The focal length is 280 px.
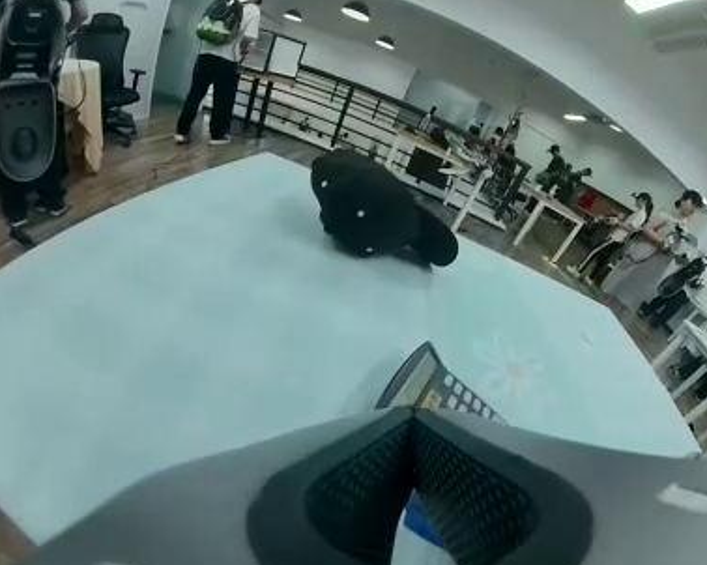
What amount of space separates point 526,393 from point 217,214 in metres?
0.53

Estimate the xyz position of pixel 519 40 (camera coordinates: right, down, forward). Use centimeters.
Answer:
(182.3, -289.3, 228.1)

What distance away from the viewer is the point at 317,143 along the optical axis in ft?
11.86

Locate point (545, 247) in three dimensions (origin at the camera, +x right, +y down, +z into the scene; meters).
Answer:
(3.011, -0.537, 3.781)

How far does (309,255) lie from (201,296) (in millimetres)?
169

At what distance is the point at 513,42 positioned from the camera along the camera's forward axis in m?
2.32

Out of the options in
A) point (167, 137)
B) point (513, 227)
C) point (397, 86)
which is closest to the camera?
point (167, 137)

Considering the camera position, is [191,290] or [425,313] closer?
[191,290]

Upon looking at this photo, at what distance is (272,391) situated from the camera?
0.25m

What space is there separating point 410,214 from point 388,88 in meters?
5.52

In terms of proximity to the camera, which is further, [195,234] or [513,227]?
[513,227]

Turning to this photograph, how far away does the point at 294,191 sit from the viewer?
58.8cm

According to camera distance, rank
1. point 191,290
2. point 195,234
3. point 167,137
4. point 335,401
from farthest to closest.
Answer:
point 167,137, point 195,234, point 191,290, point 335,401

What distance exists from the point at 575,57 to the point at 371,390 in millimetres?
4276

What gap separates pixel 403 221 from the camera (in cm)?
39.8

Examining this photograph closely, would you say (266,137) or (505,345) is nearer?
(505,345)

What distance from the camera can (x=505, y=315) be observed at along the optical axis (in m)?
0.47

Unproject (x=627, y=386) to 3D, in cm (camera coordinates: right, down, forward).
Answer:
(56.4, 23.5, 40.7)

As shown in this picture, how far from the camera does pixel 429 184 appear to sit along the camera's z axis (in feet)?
12.23

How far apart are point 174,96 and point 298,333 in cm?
473.9

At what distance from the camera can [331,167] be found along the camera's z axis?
15.62 inches

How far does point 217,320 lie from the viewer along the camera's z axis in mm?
289

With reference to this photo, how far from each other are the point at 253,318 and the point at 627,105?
4681 millimetres
